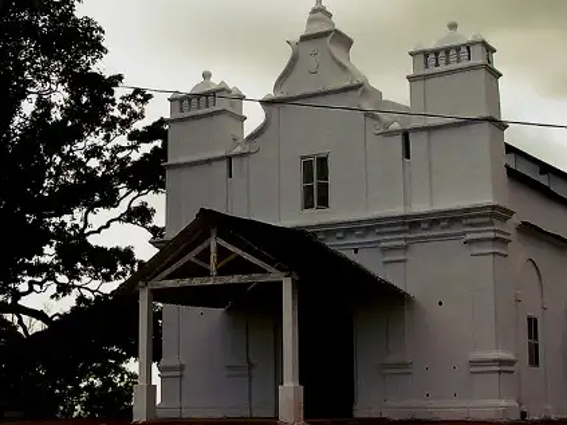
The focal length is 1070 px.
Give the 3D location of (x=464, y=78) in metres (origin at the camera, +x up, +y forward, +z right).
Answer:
(2.88, 23.32, 3.88)

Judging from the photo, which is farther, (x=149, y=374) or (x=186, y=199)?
(x=186, y=199)

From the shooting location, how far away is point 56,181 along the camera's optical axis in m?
27.9

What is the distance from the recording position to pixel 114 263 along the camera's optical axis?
28236 millimetres

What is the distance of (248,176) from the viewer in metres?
25.9

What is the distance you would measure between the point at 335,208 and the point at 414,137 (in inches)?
94.8

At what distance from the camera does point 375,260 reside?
2380 cm

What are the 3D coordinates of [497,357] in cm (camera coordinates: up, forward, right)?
(-295, 2207, 435)

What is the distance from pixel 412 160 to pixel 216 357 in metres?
6.67

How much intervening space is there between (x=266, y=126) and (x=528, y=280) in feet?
23.2

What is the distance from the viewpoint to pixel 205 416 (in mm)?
25328

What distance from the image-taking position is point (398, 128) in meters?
24.0

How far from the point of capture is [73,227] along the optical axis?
28459 millimetres

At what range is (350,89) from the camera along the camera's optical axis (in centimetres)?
2462

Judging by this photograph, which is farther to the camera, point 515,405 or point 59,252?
point 59,252

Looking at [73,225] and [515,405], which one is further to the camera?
[73,225]

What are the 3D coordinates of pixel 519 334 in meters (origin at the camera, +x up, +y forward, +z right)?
(-2.61, 23.23, 5.03)

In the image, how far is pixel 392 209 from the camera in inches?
935

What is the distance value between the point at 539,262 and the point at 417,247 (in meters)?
3.36

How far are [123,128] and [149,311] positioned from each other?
31.7 feet

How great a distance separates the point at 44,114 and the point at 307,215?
7.96 m
